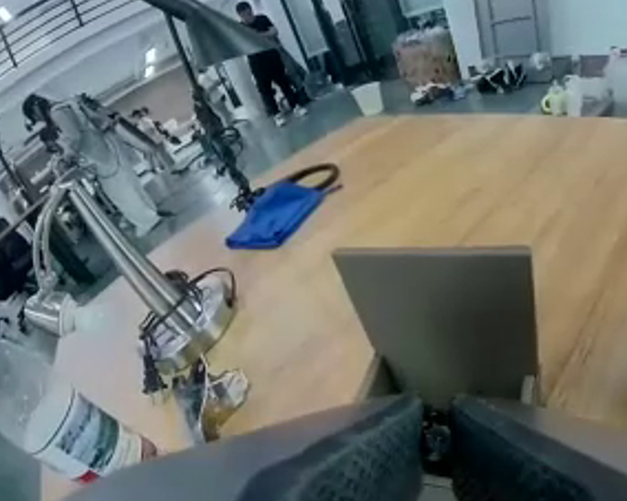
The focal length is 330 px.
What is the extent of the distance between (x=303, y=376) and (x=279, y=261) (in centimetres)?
22.3

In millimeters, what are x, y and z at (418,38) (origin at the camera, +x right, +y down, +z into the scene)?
(896, -2088, 2795)

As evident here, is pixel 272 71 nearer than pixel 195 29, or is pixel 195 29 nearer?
pixel 195 29

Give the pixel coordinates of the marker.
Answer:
(438, 440)

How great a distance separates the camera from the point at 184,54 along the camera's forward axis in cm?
57.2

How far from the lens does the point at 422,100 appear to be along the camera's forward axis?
2.655 metres

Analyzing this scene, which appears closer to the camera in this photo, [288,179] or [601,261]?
[601,261]

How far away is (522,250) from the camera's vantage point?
9.1 centimetres

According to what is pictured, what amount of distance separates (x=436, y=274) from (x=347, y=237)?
0.360 m

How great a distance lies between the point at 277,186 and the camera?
2.173 ft

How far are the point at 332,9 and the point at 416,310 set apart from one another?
206.16 inches

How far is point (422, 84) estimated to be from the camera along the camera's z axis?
299.1cm

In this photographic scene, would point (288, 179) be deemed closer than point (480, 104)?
Yes

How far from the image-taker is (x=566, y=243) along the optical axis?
263 mm

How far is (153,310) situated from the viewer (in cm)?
43.9

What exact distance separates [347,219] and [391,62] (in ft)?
13.464

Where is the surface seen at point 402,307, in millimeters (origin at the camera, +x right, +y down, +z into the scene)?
(36, 24, 134)

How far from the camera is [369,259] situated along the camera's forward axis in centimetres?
13.1
